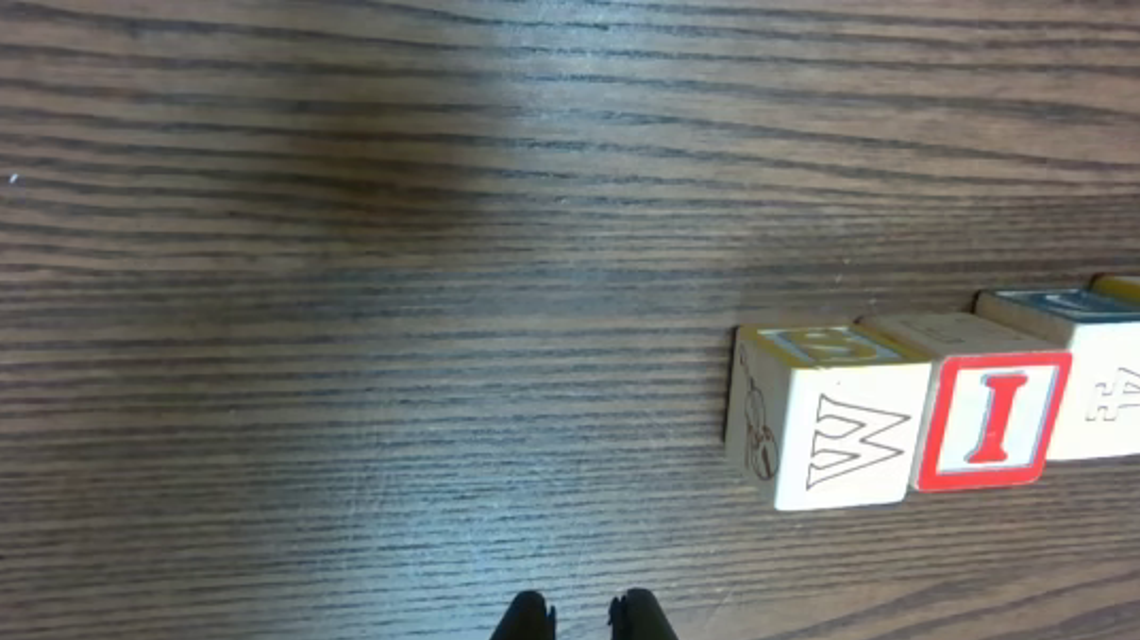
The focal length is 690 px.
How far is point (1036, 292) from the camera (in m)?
0.160
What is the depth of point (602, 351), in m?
0.151
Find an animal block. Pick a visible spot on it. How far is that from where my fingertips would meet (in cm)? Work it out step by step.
Where the fingertips would meet: at (567, 628), depth ≈ 9.5 cm
Animal block: at (828, 381), depth ≈ 12.9 cm
Ahead = object depth - fingertip depth = 12.9 - 9.5 = 3.4 cm
Right of the fingertips ≈ 4.8 cm
Down from the fingertips ≈ -3.4 cm
Total distance = √(ahead² + right² + down²) = √(3.4² + 4.8² + (-3.4)²) = 6.8 cm
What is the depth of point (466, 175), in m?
0.133
